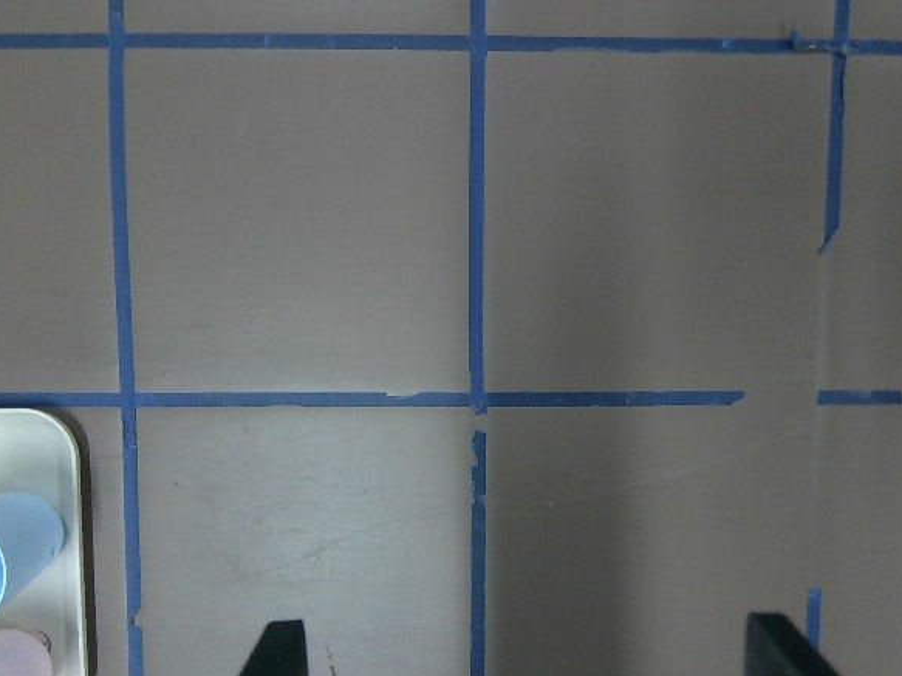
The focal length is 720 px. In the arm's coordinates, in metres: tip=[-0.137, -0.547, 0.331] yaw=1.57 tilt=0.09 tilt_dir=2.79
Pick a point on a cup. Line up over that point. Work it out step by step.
Cup: pixel (14, 526)
Where the gripper would land: (475, 441)
Offset right in the image ≈ -0.286 m
Offset up in the image ≈ -0.039 m
Image right, in the arm's axes = (cos(yaw), sin(yaw)) = (cos(1.57), sin(1.57)) = (0.001, 1.000)
Image up, in the arm's axes = (-sin(yaw), cos(yaw)) = (-1.000, 0.001)
Move = offset right × image right + offset up × image up = -0.286 × (0.001, 1.000) + (-0.039) × (-1.000, 0.001) = (0.039, -0.286) m
Target = tip + move = (-0.137, -0.547) + (0.039, -0.286) = (-0.098, -0.833) m
Length of the move = √(0.039² + (-0.286)²) = 0.289 m
Lined up before the move (within 0.02 m)? 0.289 ≥ 0.02, so no
